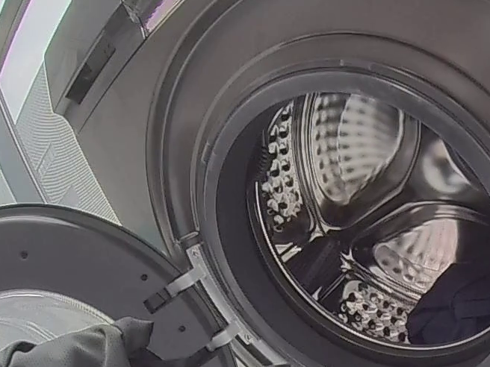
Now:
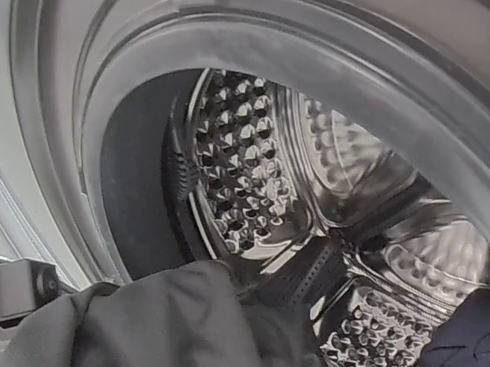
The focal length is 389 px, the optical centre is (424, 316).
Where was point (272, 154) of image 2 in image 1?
[287, 169]
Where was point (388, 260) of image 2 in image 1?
[376, 256]
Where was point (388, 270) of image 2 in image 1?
[375, 265]
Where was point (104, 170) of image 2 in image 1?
[233, 145]
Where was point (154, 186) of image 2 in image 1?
[244, 167]
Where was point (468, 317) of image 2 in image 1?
[444, 284]
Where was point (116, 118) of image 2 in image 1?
[263, 112]
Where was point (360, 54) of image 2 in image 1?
[430, 98]
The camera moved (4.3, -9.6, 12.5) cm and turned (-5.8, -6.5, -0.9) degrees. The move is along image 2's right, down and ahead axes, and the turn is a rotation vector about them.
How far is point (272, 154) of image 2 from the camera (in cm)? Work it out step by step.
Match in image 1: (287, 169)
Lens distortion: too large to triangulate
Estimated depth ≈ 45.9 cm
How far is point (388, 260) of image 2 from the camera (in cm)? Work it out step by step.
Match in image 1: (376, 256)
Lens distortion: small
With the camera's turn undone = (376, 256) rotated by (5.8, 6.5, 0.9) degrees = (421, 215)
Parallax in y = 215 - 260 = -45 px
Pixels from centre = 215 - 316 = -101 px
Depth = (focal length × move down - pixels from centre × move ahead) / parallax = (389 × (-9.6) - (-101) × 12.5) / (-45) = (-3734.4 - (-1262.5)) / (-45) = -2471.9 / (-45) = 54.9 cm
